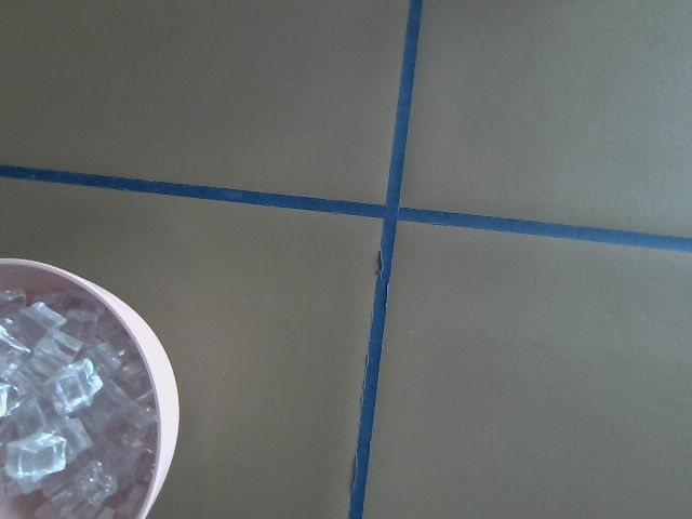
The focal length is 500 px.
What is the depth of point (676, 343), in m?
0.360
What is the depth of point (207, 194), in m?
0.396
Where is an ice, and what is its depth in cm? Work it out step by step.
Location: (76, 384)
Edge pixels: (53, 397), (97, 375)
Size in pixels = sqrt((97 - 53)^2 + (397 - 375)^2) = 49 px
True size ≈ 3.1 cm
Depth = focal length * true size / size in pixels = 500 * 3.1 / 49 = 31.6 cm
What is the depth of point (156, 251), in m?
0.395
